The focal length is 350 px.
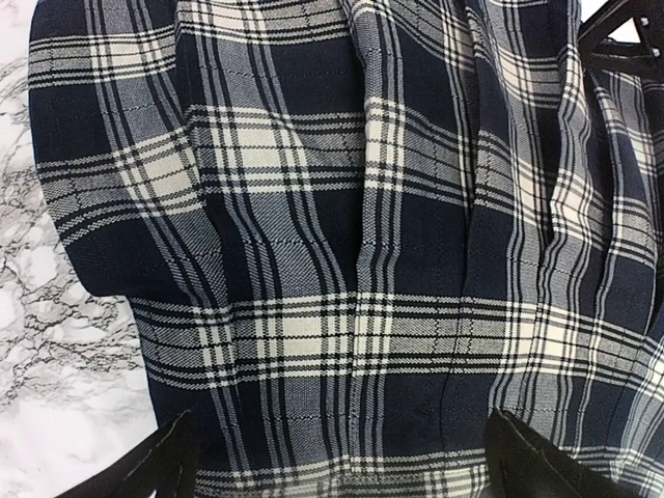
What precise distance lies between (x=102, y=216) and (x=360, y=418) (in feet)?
0.47

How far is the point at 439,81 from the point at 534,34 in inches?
4.26

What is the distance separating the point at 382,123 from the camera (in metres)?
0.14

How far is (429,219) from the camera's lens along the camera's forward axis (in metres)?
0.15

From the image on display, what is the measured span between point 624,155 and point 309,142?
0.21m

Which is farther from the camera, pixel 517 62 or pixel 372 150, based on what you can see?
pixel 517 62

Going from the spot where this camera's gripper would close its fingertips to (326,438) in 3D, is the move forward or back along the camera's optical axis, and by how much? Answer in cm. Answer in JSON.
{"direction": "forward", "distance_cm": 5.3}

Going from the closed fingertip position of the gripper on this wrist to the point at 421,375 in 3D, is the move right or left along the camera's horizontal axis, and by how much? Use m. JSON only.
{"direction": "right", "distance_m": 0.038}

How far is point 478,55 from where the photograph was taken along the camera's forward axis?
0.533 feet

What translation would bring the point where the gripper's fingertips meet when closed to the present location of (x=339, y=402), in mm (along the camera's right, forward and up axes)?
(0, 54, -12)

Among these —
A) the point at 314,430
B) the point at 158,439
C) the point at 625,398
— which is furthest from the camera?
the point at 625,398

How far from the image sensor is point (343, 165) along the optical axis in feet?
0.49

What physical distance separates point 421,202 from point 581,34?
181mm

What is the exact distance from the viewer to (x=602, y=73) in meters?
0.17

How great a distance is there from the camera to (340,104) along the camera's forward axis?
149mm

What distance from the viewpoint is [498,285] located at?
164 millimetres

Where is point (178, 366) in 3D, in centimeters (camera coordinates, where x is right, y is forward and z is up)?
(-6.8, 13.4, -4.7)

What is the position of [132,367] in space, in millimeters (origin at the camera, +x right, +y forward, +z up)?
(-102, 147, -55)

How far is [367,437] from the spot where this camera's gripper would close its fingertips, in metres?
0.07

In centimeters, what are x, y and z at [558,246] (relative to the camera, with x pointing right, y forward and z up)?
(12.7, 17.4, 0.6)

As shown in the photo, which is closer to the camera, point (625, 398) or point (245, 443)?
point (245, 443)

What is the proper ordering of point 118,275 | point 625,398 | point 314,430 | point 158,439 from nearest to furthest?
point 158,439 < point 118,275 < point 314,430 < point 625,398

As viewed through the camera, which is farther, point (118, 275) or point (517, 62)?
point (517, 62)

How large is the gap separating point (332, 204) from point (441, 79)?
89 mm

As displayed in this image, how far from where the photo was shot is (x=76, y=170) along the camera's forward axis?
11.5 cm

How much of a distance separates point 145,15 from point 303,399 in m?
0.21

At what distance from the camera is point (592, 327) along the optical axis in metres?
0.18
